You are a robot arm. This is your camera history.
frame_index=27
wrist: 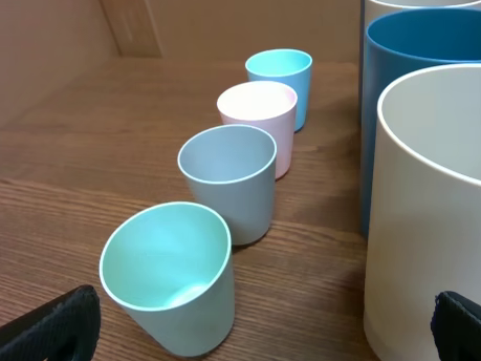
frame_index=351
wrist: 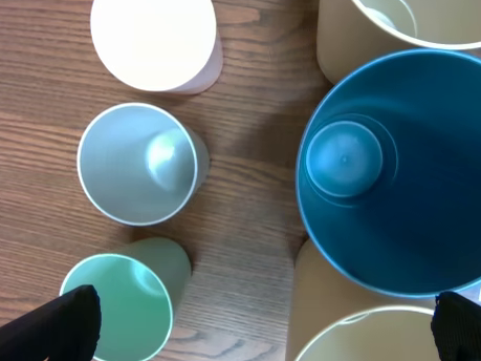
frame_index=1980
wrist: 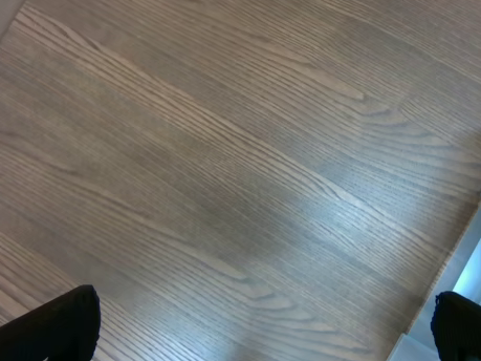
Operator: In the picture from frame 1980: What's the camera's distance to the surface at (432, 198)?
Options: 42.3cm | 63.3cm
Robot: 42.3cm
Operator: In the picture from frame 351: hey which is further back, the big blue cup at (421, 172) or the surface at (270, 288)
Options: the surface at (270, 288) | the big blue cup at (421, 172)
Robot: the surface at (270, 288)
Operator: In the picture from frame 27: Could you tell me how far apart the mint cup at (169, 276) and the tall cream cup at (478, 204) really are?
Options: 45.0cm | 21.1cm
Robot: 21.1cm
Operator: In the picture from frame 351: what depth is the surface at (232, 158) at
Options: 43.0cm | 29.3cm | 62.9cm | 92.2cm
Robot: 29.3cm
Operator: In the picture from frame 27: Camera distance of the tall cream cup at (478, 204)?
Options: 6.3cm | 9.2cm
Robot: 9.2cm
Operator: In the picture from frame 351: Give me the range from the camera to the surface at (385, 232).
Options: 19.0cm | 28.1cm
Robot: 19.0cm
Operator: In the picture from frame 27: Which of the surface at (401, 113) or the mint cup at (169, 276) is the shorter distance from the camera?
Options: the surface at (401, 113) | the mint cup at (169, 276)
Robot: the surface at (401, 113)
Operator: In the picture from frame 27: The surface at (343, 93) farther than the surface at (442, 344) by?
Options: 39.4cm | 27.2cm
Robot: 39.4cm
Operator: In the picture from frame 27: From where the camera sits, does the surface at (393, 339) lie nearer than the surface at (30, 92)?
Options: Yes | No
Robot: Yes
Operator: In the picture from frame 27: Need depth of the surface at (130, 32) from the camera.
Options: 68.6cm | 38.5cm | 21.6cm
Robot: 68.6cm
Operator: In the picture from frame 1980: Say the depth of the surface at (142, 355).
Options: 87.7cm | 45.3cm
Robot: 45.3cm
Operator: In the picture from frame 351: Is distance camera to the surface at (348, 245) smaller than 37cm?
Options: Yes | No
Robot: Yes
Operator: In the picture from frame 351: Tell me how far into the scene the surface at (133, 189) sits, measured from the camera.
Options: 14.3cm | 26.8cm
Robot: 26.8cm
